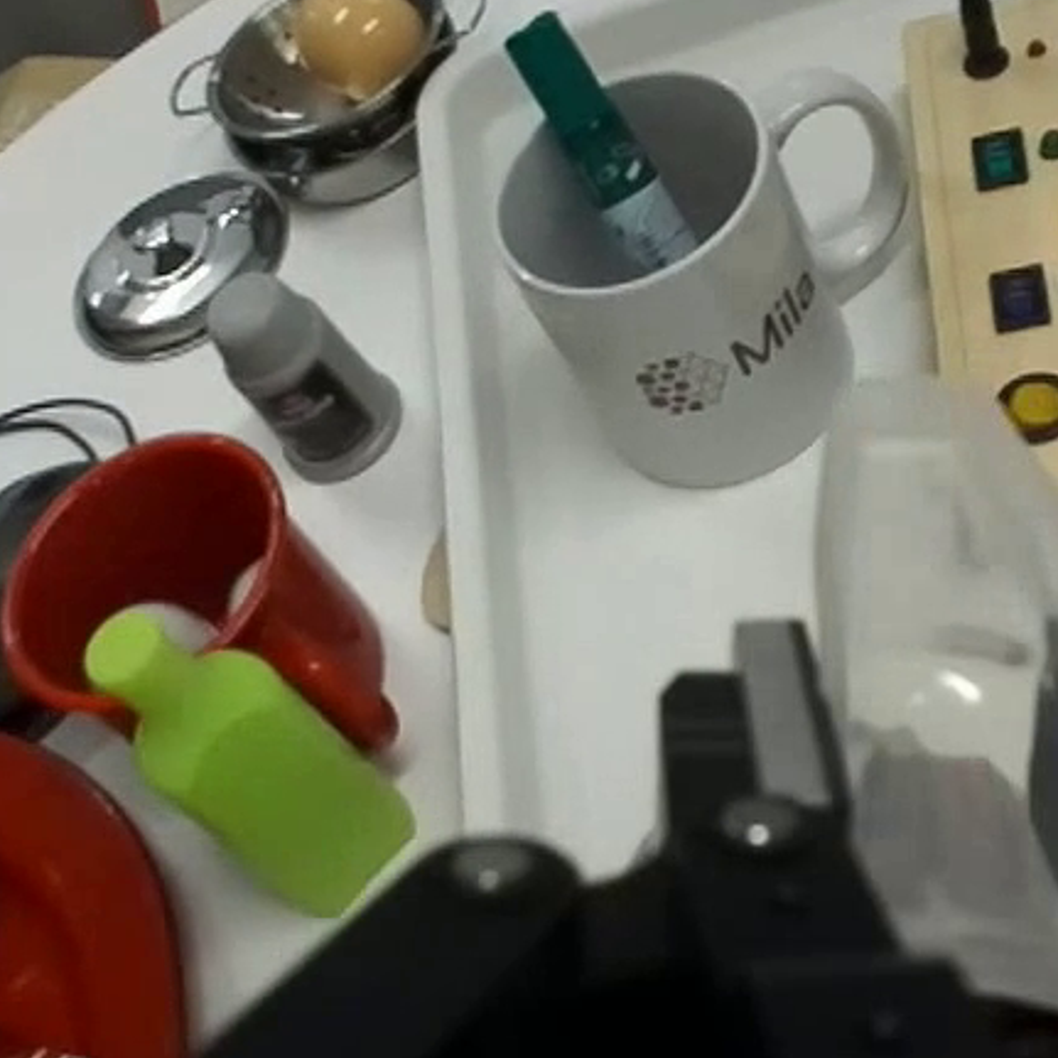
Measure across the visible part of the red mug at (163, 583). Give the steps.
Physical size ≈ 10.1 cm
Endpoints: (11, 569), (359, 601)
Size in the image = √((359 - 11)² + (601 - 569)²) = 349 px
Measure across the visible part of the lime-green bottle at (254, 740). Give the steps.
Physical size ≈ 4.2 cm
Endpoints: (185, 813), (298, 694)
Size in the image = √((298 - 185)² + (813 - 694)²) = 164 px
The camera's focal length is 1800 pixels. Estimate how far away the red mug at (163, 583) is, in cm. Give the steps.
Depth = focal length × physical size / size in the image = 1800 × 10.1 / 349 = 52.1 cm
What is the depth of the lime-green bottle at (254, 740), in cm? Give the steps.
Depth = focal length × physical size / size in the image = 1800 × 4.2 / 164 = 46.1 cm
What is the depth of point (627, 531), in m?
0.560
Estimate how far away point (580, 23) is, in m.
0.648
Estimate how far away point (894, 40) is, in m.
0.626
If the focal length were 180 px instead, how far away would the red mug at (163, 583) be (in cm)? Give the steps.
Depth = focal length × physical size / size in the image = 180 × 10.1 / 349 = 5.2 cm
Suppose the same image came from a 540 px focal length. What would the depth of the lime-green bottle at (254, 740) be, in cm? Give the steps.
Depth = focal length × physical size / size in the image = 540 × 4.2 / 164 = 13.8 cm
